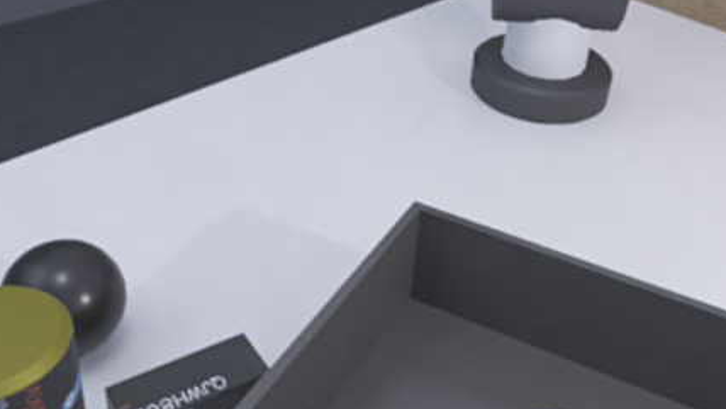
1. Give me the range from the camera to the surface at column 497, row 347.
A) 1.048m
B) 2.045m
C) 0.536m
C)
2. How much distance lies between the surface at column 446, row 175 and the surface at column 497, row 347, point to point?
A) 0.021m
B) 0.044m
C) 0.193m
D) 0.092m
C)
3. Looking at this photo, is the surface at column 7, row 63 farther from the camera than the box at pixel column 182, row 399?
A) No
B) Yes
B)
4. Which has more distance from the camera: the surface at column 579, row 263 or the surface at column 446, row 175?
A) the surface at column 446, row 175
B) the surface at column 579, row 263
A)
